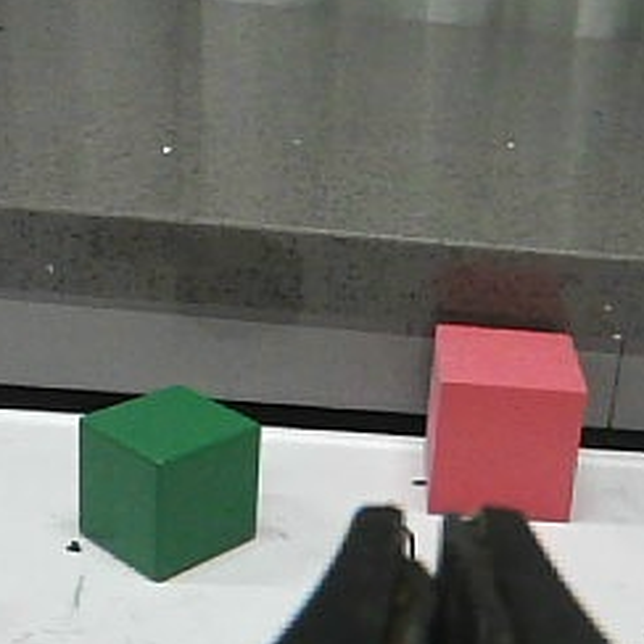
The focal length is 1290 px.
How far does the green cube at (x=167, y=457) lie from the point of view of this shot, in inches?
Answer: around 17.7in
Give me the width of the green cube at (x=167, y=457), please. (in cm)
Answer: around 6.3cm
